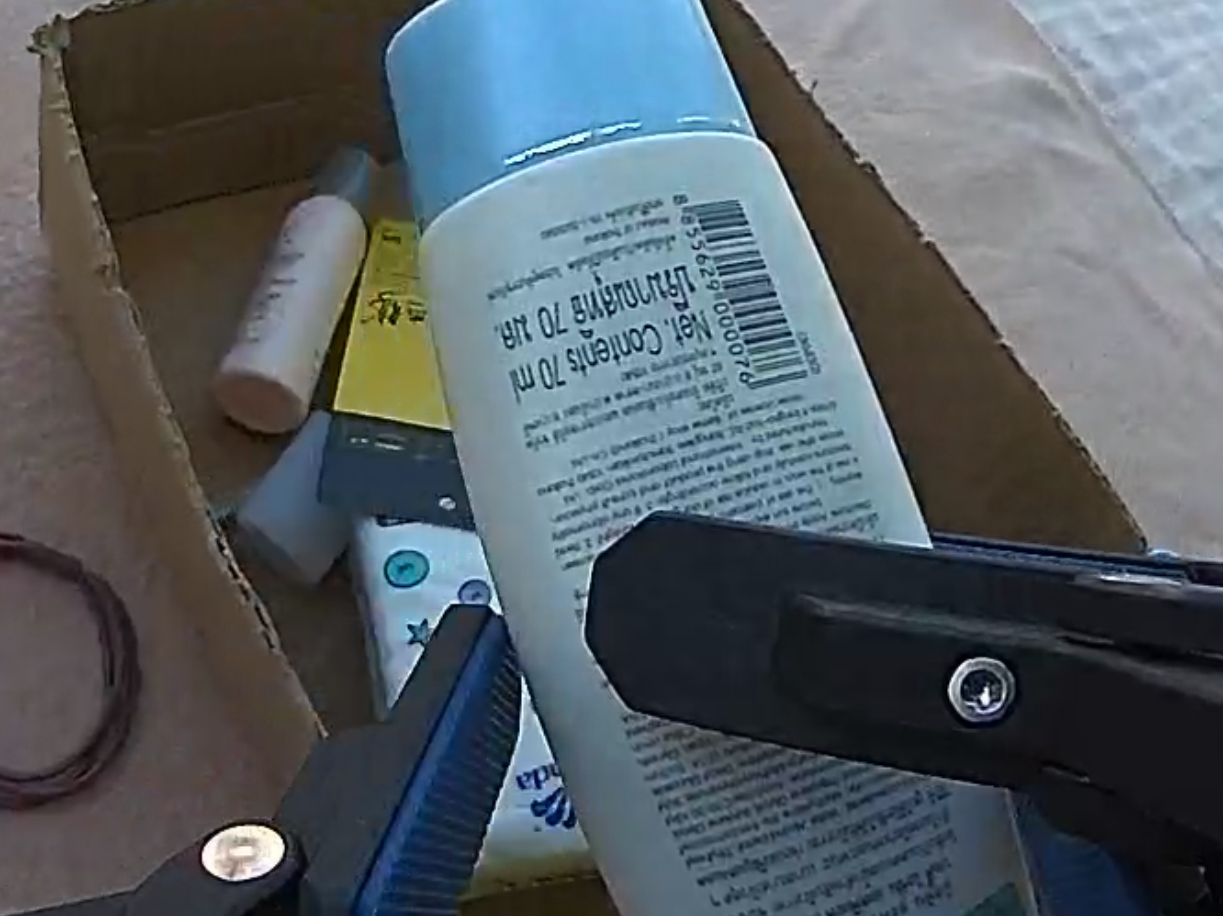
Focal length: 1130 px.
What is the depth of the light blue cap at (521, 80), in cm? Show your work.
Actual size ≈ 4.1 cm
Edge pixels: (395, 115), (711, 29)
Size in the image = √((711 − 395)² + (115 − 29)²) = 327 px
Distance = focal length × actual size ÷ size in the image = 1130 × 4.1 ÷ 327 = 14.2 cm
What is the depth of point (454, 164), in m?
0.127
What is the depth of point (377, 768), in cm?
8.6
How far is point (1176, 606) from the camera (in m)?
0.066
